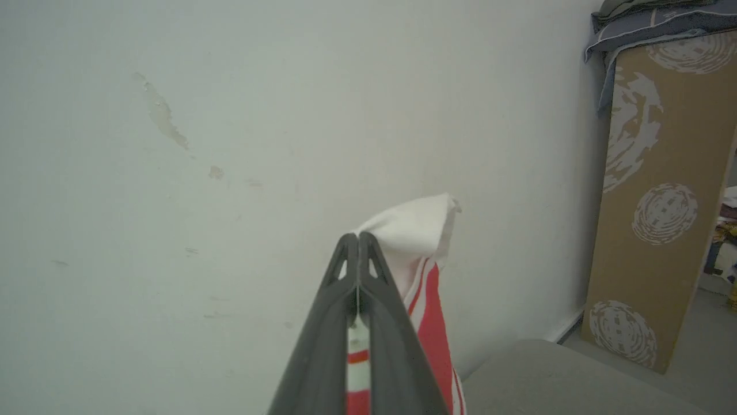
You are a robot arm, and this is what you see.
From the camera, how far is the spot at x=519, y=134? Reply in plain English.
From the viewpoint of this photo, the spot at x=519, y=134 is 65.7 centimetres away.
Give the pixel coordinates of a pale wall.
x=172, y=144
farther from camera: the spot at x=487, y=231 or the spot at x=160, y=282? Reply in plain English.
Between the spot at x=487, y=231 and the spot at x=160, y=282, the object deeper in the scene is the spot at x=487, y=231.
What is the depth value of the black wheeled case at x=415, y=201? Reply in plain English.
There isn't a black wheeled case in this view.
